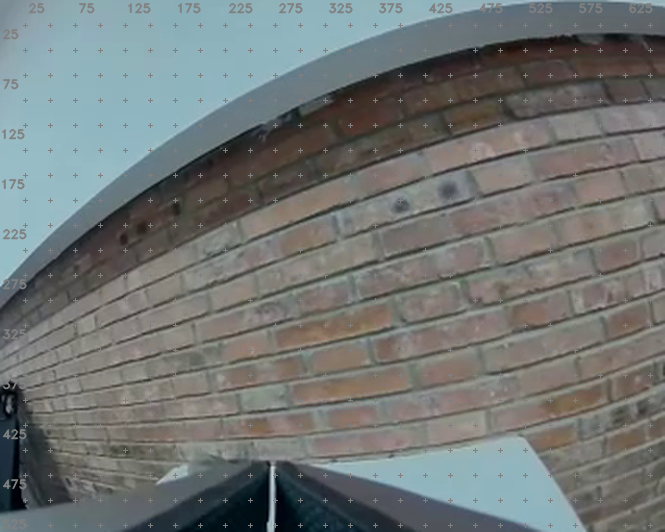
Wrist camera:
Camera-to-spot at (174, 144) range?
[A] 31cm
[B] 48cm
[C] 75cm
B
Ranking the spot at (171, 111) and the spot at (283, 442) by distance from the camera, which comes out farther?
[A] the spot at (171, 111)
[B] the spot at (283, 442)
B
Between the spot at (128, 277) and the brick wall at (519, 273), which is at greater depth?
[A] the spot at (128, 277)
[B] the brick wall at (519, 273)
A
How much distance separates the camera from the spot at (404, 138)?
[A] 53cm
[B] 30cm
A
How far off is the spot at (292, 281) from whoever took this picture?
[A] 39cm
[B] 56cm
B
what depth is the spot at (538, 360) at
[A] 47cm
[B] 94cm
A
